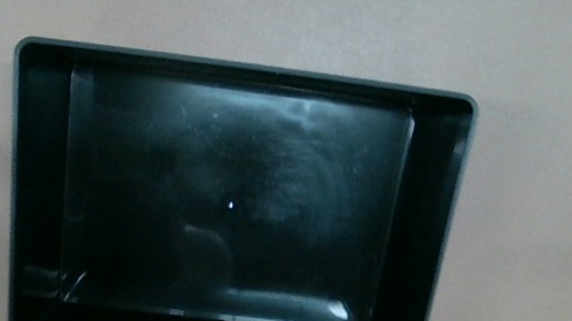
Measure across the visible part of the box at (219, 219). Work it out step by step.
Physical size: about 32.4 cm
Edge pixels: (13, 196), (445, 246)
Apparent size = sqrt((445 - 13)^2 + (246 - 196)^2) = 435 px
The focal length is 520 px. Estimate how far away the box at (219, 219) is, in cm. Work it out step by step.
Distance = focal length * physical size / apparent size = 520 * 32.4 / 435 = 38.7 cm
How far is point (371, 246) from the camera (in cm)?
48.2
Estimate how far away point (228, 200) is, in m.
0.473
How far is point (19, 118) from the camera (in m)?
0.367
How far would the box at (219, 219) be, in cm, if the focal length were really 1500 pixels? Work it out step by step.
Distance = focal length * physical size / apparent size = 1500 * 32.4 / 435 = 111.7 cm
